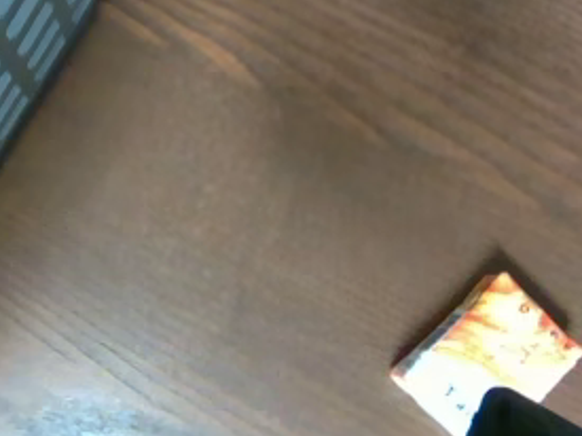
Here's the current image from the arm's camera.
The camera is separated from pixel [9, 231] by 36.9 cm.
The straight-line distance between pixel [394, 64] and pixel [176, 348] is 19.8 cm.
Seen from the camera, pixel [176, 348] lies at a depth of 37.1 cm.
In this image, the depth of pixel [394, 64] is roughly 40.0 cm.
Going straight from pixel [13, 144] to pixel [424, 314] covers 24.5 cm.
In camera coordinates, pixel [485, 354] has a depth of 35.4 cm.
A string stretched from pixel [485, 354] to pixel [415, 360] would measure 3.2 cm.
